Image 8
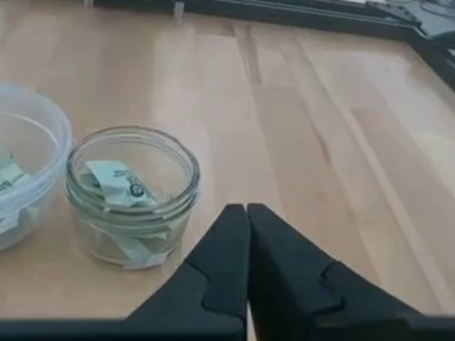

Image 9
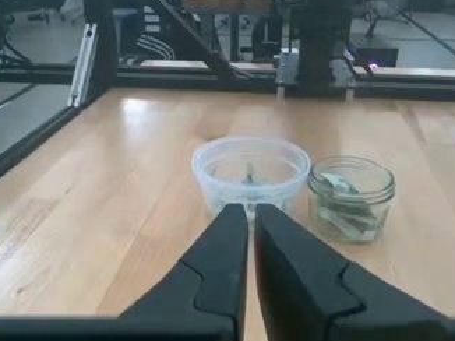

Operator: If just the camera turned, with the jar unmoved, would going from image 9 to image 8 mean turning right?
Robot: yes
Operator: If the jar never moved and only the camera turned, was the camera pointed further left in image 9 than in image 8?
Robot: yes
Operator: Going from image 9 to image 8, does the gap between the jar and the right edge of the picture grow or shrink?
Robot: grow
